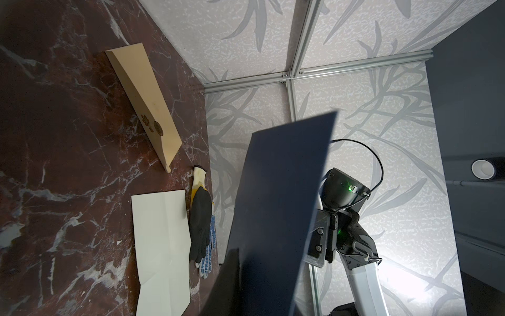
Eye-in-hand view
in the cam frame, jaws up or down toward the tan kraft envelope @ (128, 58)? Up
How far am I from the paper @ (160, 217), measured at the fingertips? Around 317 millimetres
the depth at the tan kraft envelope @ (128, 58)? Around 311 millimetres
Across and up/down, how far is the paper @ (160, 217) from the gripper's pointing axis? 179 millimetres left, 170 millimetres down
